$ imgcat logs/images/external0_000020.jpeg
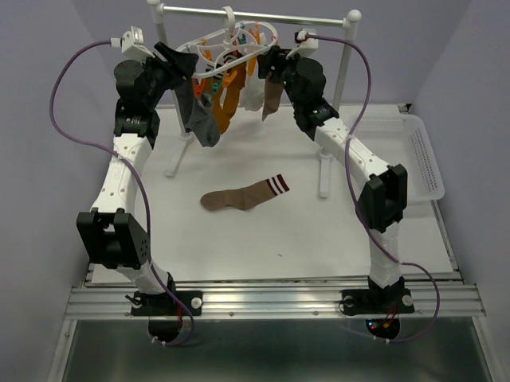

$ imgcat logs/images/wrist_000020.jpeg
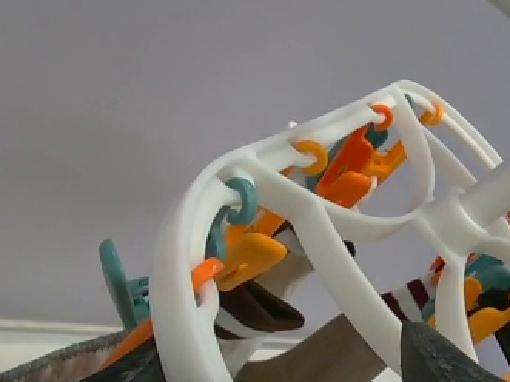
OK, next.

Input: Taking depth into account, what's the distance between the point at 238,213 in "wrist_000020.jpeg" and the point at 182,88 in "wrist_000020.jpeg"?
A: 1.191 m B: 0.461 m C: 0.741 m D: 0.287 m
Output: D
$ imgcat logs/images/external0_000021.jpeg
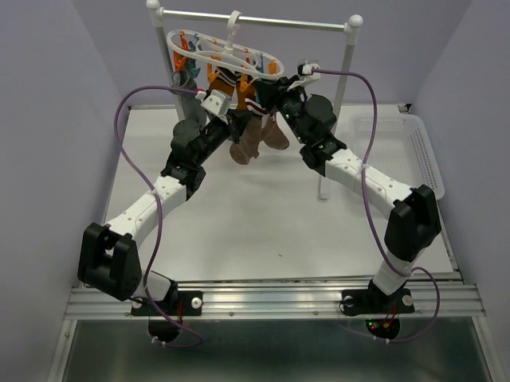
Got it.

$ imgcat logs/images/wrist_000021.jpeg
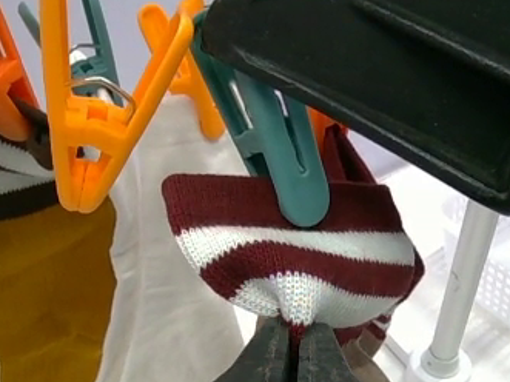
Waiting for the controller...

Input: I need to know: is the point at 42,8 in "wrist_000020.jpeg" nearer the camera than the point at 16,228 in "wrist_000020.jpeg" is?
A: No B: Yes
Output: B
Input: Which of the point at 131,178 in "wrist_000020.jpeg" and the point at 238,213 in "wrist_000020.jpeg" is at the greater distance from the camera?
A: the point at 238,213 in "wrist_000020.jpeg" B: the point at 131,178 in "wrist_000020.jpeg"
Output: B
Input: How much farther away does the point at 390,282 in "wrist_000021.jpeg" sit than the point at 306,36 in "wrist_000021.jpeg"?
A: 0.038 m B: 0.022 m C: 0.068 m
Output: B
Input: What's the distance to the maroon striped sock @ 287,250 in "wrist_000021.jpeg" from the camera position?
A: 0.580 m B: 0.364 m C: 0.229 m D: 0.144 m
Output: D
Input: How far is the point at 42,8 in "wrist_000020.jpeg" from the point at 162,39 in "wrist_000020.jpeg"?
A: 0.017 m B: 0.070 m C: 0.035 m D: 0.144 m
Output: B
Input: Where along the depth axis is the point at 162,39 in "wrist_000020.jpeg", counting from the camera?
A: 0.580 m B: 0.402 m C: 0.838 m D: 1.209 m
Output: B
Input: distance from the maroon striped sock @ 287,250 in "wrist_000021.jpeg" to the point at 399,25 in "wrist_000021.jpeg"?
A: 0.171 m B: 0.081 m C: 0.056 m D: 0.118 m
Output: C
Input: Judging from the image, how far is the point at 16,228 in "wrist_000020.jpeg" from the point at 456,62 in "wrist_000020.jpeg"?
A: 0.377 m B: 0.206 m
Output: A
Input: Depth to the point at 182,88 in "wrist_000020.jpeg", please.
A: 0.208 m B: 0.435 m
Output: B
